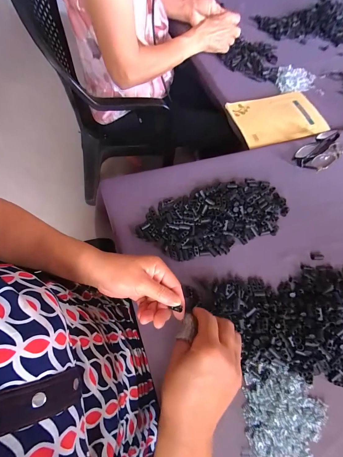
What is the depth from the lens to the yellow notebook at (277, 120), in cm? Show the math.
Opposite edges: (225, 106), (329, 129)
Real size across the view ≈ 24.8 cm
Size in the image = √((329 - 225)² + (129 - 106)²) = 107 px
Focal length ≈ 230 px
Depth = focal length · real size / size in the image = 230 · 24.8 / 107 = 53.3 cm
